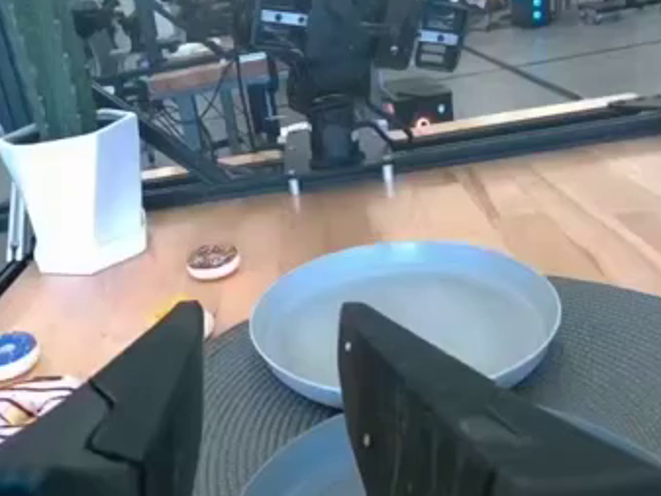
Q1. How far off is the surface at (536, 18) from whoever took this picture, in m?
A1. 4.179 m

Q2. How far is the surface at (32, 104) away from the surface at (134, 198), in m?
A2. 0.141 m

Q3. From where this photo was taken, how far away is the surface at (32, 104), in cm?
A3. 59.7 cm

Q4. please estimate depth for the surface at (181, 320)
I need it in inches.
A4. 3.7 in

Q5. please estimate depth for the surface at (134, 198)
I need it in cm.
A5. 62.7 cm

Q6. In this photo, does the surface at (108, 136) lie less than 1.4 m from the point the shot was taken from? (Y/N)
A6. Y

